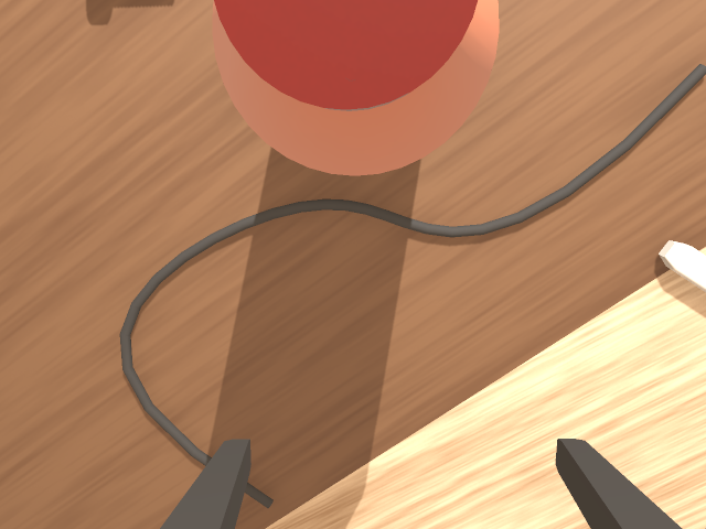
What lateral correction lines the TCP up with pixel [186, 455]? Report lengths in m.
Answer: 0.080 metres to the left
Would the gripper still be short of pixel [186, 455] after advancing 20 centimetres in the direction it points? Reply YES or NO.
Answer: NO
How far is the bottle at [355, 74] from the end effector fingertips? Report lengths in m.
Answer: 0.069 metres
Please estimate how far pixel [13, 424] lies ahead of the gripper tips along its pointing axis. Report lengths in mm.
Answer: 141 millimetres
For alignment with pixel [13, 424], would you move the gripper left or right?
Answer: left
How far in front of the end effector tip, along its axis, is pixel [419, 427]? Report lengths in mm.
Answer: 135 millimetres
